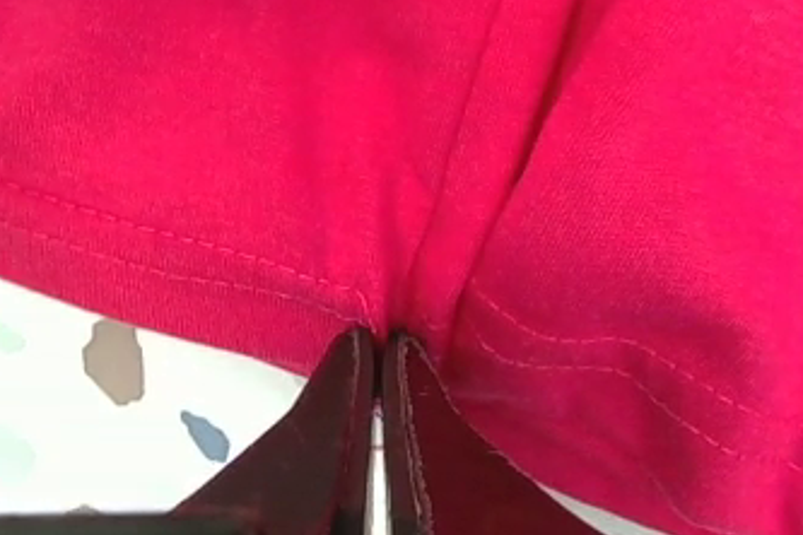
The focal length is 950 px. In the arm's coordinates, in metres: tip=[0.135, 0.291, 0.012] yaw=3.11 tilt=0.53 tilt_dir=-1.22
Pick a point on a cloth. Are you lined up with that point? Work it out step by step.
Cloth: at (640, 27)
Spot straight below the gripper: (380, 357)
Gap right in the picture ≈ 0.034 m
Gap up in the picture ≈ 0.054 m
Picture right, in the arm's axes = (cos(yaw), sin(yaw)) = (cos(3.11), sin(3.11)) = (-1.000, 0.032)
Picture up, in the arm's axes = (-sin(yaw), cos(yaw)) = (-0.032, -1.000)
Move = gap right · picture right + gap up · picture up = 0.034 · (-1.000, 0.032) + 0.054 · (-0.032, -1.000) = (-0.036, -0.053) m
New position = tip + move = (0.135, 0.291) + (-0.036, -0.053) = (0.099, 0.238) m
Distance to move = √((-0.036)² + (-0.053)²) = 0.064 m
Lined up (within 0.02 m)? 0.064 ≥ 0.02, so no
